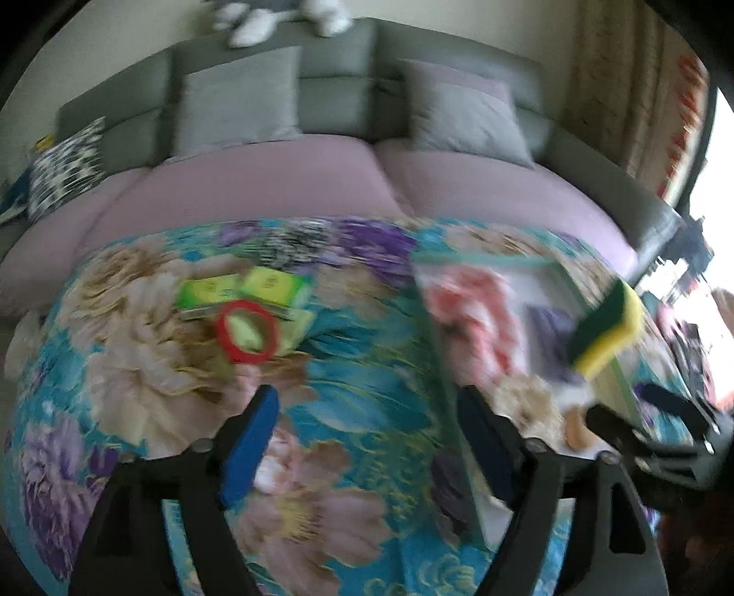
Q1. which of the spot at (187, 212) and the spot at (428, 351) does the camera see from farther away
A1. The spot at (187, 212)

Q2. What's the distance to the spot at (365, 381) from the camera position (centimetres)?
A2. 23.8 cm

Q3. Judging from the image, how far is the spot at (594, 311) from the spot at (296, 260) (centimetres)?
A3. 33.7 cm

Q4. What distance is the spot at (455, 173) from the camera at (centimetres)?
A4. 58.2 cm

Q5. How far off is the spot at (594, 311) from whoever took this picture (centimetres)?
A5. 22.4 cm

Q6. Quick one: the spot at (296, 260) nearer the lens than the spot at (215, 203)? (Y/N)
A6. Y

